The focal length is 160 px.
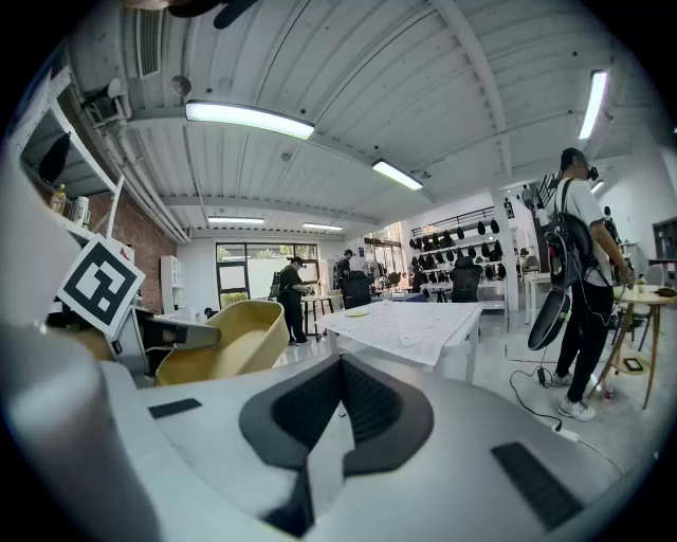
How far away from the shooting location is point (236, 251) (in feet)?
14.91

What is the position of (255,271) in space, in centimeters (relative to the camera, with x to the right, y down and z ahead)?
(-279.0, -7.3, 484.1)

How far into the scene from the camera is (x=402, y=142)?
75.07 inches

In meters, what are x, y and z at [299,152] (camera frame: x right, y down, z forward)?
(-0.612, -1.793, 2.002)

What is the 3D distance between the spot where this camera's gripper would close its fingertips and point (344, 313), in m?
0.94

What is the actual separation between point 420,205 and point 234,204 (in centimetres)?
462.6

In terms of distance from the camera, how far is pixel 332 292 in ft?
9.87

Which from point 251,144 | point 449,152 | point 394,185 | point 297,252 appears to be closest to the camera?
point 251,144

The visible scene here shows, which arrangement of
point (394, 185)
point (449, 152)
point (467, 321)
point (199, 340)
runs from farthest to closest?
point (394, 185) → point (449, 152) → point (467, 321) → point (199, 340)

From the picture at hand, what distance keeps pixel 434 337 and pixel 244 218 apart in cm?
384.3

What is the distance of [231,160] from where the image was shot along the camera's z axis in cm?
181.0

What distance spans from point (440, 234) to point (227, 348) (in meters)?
3.98

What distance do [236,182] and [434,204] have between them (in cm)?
458.0

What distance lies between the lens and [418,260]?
3601 millimetres

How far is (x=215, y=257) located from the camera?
416.3 centimetres

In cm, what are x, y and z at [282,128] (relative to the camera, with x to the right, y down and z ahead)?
(-58.1, -145.1, 121.8)

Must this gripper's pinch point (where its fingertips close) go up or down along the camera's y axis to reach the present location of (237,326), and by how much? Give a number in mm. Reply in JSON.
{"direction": "down", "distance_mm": 28}

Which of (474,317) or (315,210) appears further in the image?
(315,210)

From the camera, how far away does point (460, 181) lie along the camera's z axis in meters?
2.89

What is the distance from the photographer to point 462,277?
202.6 centimetres

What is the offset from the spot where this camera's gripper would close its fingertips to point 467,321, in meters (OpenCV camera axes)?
(0.515, 0.139, 0.427)

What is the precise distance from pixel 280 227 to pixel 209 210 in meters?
2.23

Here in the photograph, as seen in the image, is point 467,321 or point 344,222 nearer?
point 467,321

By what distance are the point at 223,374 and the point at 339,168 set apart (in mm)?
3055

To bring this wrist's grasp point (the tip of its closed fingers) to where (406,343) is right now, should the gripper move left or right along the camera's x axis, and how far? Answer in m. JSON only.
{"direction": "right", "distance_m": 0.224}

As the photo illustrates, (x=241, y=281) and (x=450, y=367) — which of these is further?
(x=241, y=281)

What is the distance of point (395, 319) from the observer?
762 millimetres
